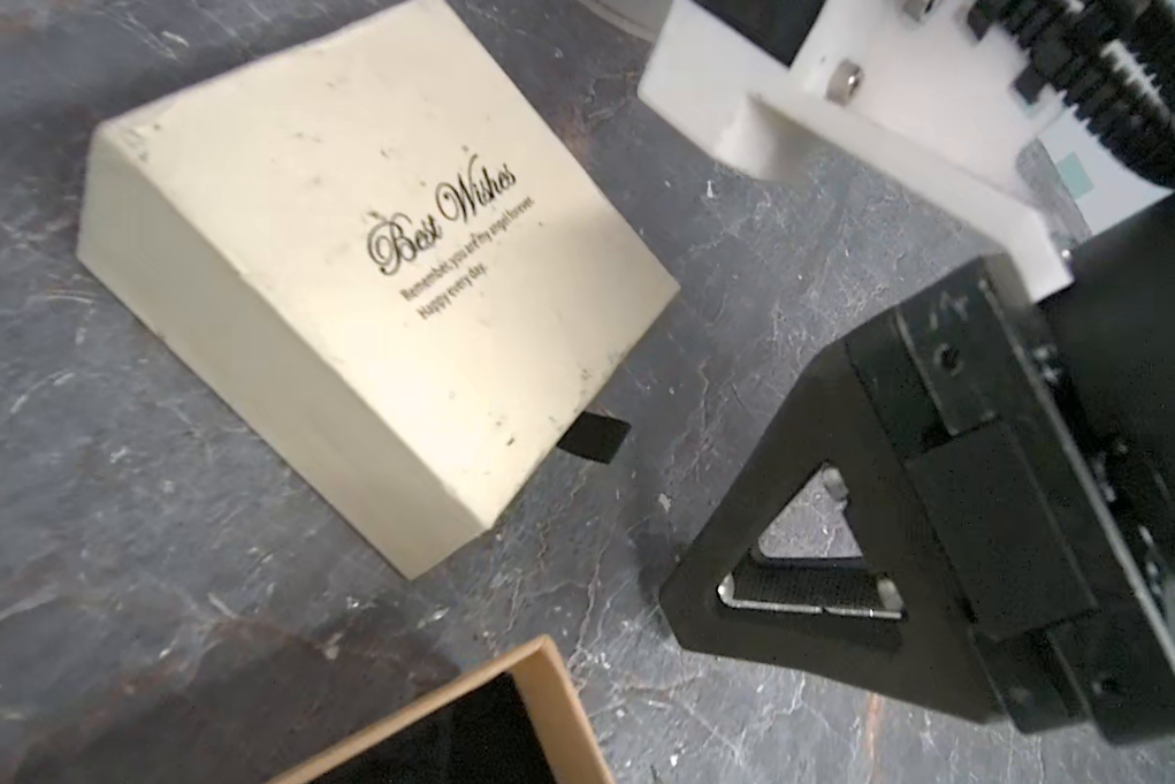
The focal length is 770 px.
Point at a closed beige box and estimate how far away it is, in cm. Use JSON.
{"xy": [381, 295], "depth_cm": 13.0}
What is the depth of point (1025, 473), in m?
0.103
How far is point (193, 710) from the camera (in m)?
0.124
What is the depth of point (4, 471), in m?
0.119
